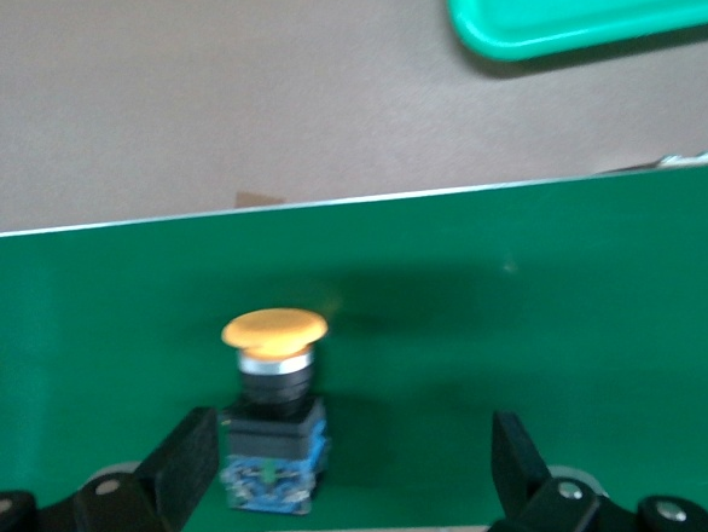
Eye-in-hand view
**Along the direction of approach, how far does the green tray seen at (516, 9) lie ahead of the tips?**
10.2 cm.

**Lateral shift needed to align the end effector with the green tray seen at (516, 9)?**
Right by 7.9 cm.

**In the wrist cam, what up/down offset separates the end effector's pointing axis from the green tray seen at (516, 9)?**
Up by 17.7 cm.

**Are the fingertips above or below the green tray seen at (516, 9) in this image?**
Below.

